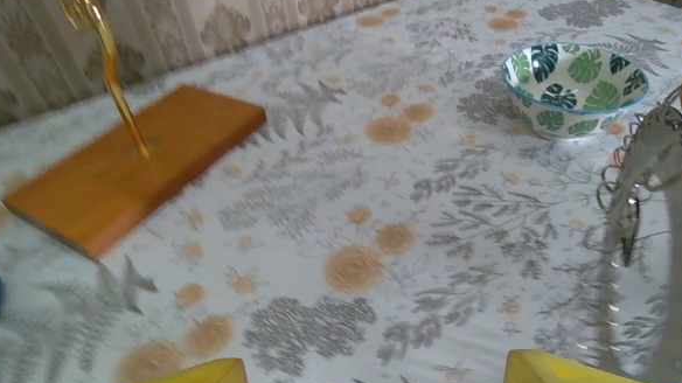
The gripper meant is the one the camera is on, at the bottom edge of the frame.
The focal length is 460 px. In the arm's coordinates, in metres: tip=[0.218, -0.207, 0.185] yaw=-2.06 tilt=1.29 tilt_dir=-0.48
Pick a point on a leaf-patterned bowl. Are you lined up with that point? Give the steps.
Leaf-patterned bowl: at (571, 89)
Where the gripper would land if lowered straight down: below the image
Error right in the image ≈ 0.194 m
Error up in the image ≈ 0.366 m
Image right, in the arm's axes = (cos(yaw), sin(yaw)) = (cos(-2.06), sin(-2.06)) = (-0.470, -0.883)
Image up, in the arm's axes = (-sin(yaw), cos(yaw)) = (0.883, -0.470)
Move = error right × image right + error up × image up = 0.194 × (-0.470, -0.883) + 0.366 × (0.883, -0.470) = (0.232, -0.343) m
New position = tip + move = (0.218, -0.207) + (0.232, -0.343) = (0.450, -0.550) m
Distance to move = √(0.232² + (-0.343)²) = 0.414 m
Lined up (within 0.02 m)? 0.414 ≥ 0.02, so no
